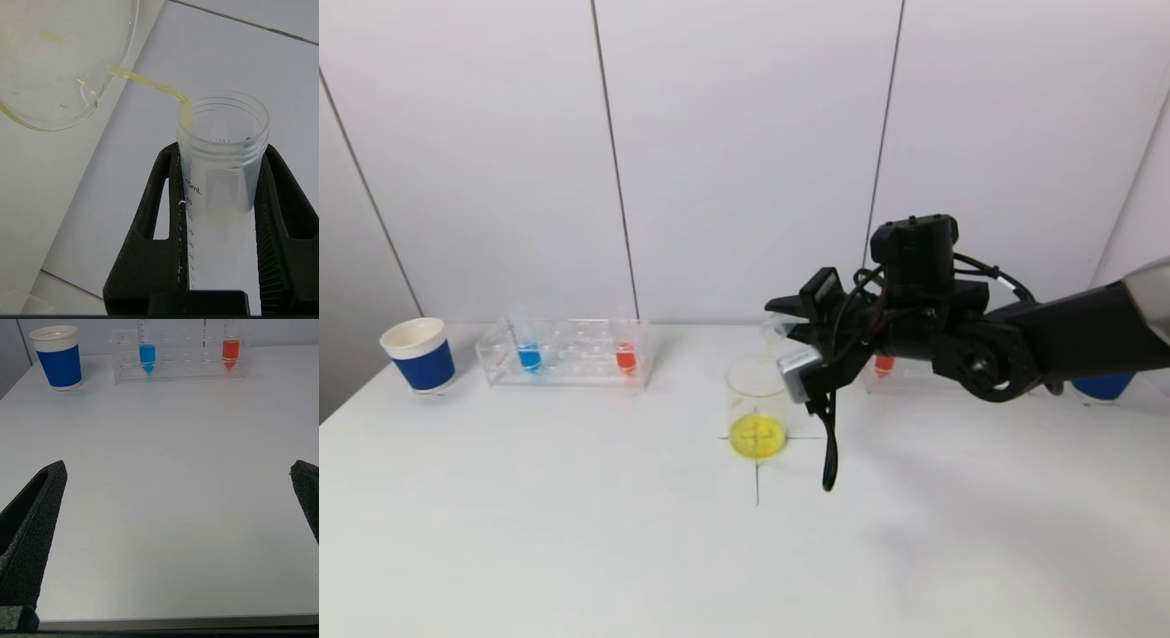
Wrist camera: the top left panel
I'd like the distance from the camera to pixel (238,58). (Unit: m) 0.372 m
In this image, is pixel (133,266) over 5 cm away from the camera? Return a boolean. True
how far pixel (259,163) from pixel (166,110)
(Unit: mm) 245 mm
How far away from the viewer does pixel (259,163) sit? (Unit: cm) 14.6 cm
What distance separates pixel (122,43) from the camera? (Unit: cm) 34.0 cm
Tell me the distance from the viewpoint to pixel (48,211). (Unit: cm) 32.6 cm
